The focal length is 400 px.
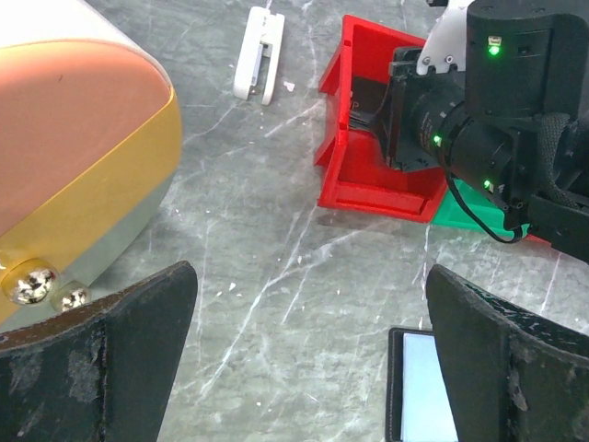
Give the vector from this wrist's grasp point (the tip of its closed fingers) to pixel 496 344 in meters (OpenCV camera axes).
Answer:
(0.039, 0.009, -0.064)

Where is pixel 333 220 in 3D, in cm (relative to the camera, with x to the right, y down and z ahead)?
(4.0, 0.0, 40.3)

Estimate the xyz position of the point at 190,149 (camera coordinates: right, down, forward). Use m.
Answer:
(-0.097, -0.068, 0.386)

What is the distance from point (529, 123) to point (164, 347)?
0.687 ft

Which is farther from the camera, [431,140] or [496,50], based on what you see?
[431,140]

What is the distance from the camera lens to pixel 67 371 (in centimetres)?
7.9

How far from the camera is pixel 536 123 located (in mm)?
205

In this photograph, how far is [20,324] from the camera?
242 mm

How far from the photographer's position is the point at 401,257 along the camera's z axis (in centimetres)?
41.0

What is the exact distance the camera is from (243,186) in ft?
1.275

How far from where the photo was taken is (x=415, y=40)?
393 millimetres

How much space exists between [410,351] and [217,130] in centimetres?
28.8

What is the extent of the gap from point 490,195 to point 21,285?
263mm

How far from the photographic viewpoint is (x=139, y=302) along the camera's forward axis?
10.8cm

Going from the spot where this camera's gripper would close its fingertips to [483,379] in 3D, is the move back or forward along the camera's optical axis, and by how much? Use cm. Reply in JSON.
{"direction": "back", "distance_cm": 5.7}

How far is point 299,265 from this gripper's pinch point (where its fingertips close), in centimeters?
23.3

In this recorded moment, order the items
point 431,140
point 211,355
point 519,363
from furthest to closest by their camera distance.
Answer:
point 211,355
point 431,140
point 519,363

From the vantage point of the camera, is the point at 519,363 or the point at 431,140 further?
the point at 431,140

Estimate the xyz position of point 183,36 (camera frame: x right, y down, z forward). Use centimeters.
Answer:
(-11.3, -19.0, 41.8)

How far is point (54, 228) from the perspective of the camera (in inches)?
7.85

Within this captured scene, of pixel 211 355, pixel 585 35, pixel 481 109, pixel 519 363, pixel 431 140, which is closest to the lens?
pixel 519 363

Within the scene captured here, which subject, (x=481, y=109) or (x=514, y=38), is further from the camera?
(x=481, y=109)

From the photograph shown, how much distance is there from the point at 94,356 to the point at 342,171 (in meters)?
0.355

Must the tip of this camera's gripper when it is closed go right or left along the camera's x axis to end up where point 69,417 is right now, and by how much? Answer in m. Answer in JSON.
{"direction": "left", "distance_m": 0.049}

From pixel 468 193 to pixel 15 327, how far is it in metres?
0.361

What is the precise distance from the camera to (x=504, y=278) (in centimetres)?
43.6

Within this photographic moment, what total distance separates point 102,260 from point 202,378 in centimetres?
12.6
